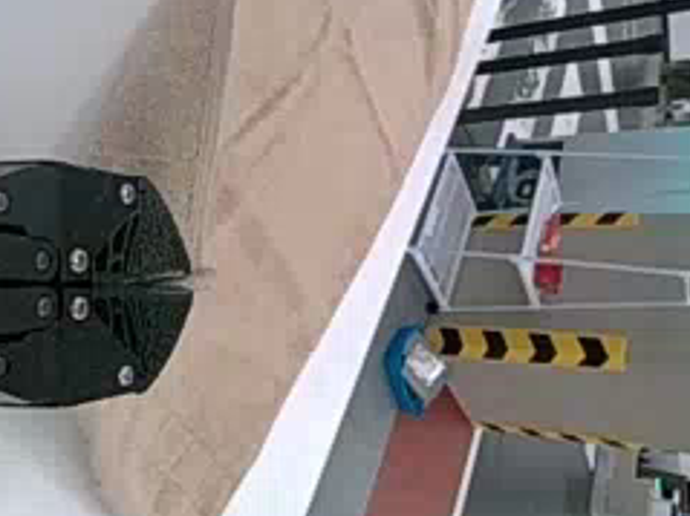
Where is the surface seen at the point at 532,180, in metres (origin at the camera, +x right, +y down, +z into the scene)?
(0.897, -0.372, 2.940)

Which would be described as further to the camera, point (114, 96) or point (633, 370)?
point (633, 370)

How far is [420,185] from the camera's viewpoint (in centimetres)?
69.2

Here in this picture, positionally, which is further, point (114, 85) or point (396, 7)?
point (396, 7)

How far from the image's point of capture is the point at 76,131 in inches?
13.26

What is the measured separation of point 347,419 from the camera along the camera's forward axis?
2.08m

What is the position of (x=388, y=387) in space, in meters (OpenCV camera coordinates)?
(0.165, 0.487, 2.332)

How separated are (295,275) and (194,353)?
110 mm

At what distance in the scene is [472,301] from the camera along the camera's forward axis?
8.400 feet

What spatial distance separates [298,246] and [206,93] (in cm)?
14.7

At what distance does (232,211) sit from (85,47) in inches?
5.33

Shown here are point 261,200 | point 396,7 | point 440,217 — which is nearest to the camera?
point 261,200

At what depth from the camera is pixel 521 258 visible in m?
2.14

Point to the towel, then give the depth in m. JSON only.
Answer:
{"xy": [284, 165], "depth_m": 0.479}

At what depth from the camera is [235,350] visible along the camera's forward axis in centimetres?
43.3

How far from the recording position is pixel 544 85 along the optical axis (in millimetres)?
4216

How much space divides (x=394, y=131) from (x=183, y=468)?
37.0 cm

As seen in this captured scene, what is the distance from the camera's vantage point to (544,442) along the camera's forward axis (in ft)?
14.40
